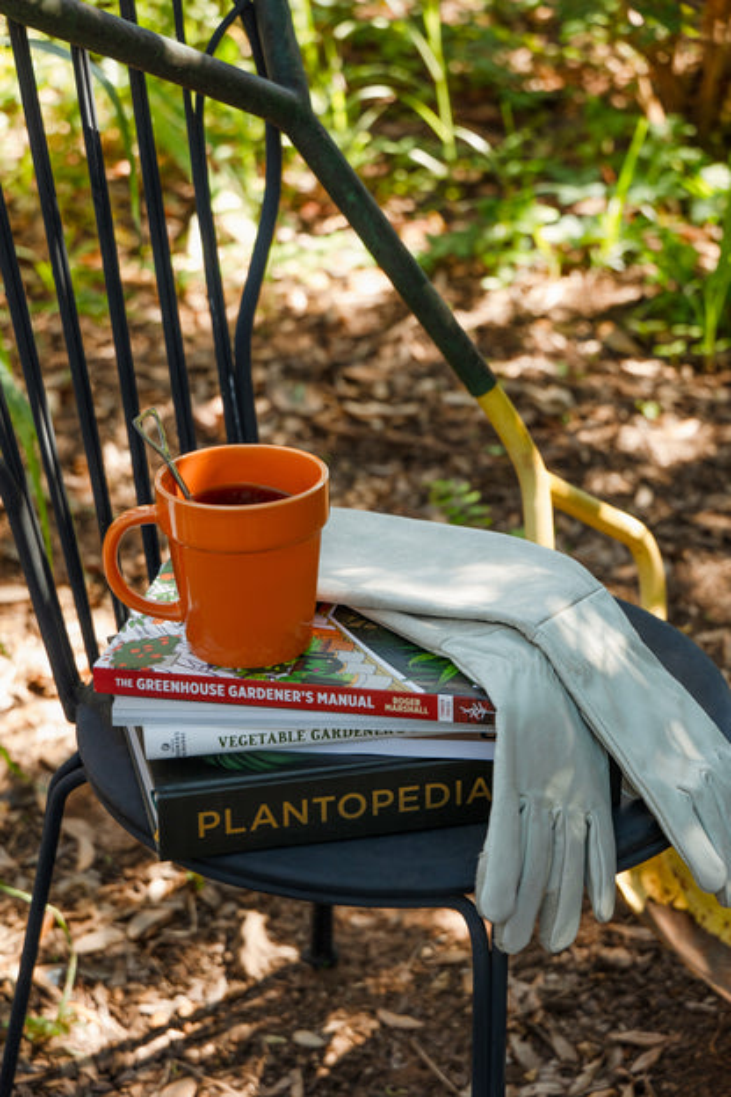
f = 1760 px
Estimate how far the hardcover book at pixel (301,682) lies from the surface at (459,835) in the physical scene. About 5.3 inches
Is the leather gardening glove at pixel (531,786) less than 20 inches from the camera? No
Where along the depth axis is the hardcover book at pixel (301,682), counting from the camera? About 40.2 inches
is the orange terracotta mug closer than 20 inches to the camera No
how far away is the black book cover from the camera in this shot About 40.2 inches
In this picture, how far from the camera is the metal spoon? About 42.2 inches
